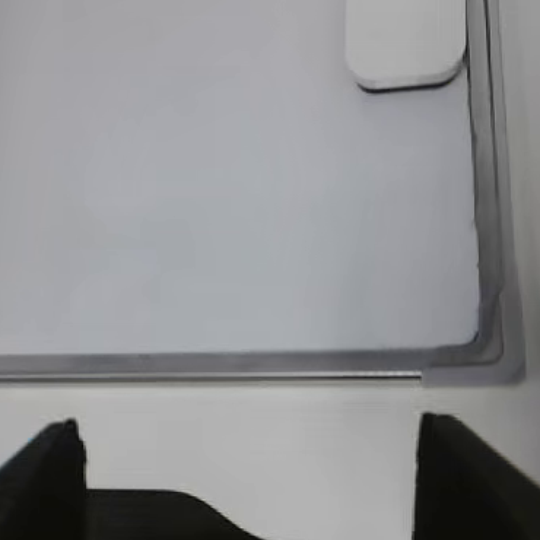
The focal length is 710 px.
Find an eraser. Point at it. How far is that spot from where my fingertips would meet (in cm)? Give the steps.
Where the fingertips would meet: pixel (246, 468), depth ≈ 12.1 cm
Eraser: pixel (406, 38), depth ≈ 38.2 cm
Forward = object depth - fingertip depth = 38.2 - 12.1 = 26.1 cm
Right of the fingertips ≈ 8.3 cm
Down from the fingertips ≈ -17.4 cm
Straight-line distance = √(forward² + right² + down²) = √(26.1² + 8.3² + (-17.4)²) = 32.4 cm
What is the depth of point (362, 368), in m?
0.350
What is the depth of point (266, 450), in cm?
36.8
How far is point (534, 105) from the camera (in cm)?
37.3
